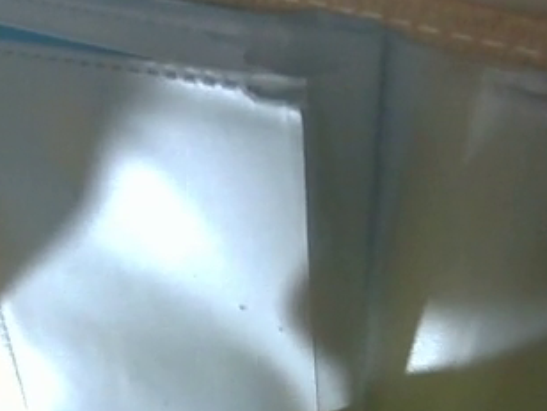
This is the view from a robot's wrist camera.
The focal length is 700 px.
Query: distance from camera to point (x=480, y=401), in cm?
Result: 8.3cm
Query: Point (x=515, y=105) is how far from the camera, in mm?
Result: 66mm
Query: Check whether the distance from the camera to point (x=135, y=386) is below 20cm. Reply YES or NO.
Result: YES
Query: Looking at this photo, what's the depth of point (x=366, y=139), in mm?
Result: 73mm
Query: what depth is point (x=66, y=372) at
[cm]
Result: 12.0cm
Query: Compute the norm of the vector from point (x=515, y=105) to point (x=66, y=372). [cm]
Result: 8.9cm
